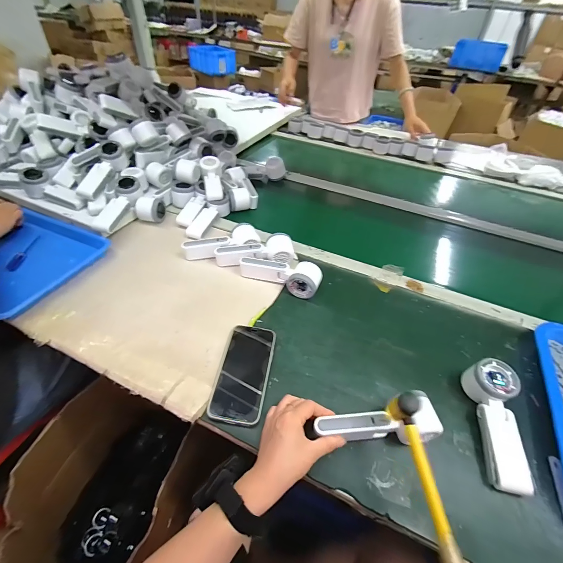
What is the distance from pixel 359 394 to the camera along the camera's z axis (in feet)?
1.513

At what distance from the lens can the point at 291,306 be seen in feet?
1.889

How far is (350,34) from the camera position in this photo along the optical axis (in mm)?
1274

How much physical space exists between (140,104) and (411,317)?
3.452 ft

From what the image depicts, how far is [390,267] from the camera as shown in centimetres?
67.2

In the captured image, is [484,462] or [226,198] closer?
[484,462]

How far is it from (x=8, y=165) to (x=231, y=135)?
65.5cm

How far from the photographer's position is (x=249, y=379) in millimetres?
458

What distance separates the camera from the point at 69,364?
67.1cm

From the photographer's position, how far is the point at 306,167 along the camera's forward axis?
1.570 metres

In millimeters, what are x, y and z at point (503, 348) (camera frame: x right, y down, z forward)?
(409, 123, 539)

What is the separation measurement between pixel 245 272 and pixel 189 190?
339 mm

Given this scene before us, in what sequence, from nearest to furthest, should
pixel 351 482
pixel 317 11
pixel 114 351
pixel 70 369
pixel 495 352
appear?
pixel 351 482 < pixel 114 351 < pixel 495 352 < pixel 70 369 < pixel 317 11

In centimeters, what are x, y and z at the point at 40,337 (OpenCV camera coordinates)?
(-41.1, 9.6, 50.0)

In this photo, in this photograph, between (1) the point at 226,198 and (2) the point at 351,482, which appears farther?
(1) the point at 226,198

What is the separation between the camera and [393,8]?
118.7 centimetres

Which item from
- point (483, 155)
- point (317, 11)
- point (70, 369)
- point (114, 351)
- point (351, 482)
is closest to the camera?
point (351, 482)

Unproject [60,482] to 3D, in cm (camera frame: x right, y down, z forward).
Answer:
(-55.6, 50.6, 73.7)

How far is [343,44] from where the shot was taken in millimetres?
1306

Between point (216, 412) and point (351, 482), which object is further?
point (216, 412)

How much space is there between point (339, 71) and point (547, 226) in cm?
110.8

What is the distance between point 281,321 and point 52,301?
435 millimetres

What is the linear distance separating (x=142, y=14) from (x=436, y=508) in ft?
6.087
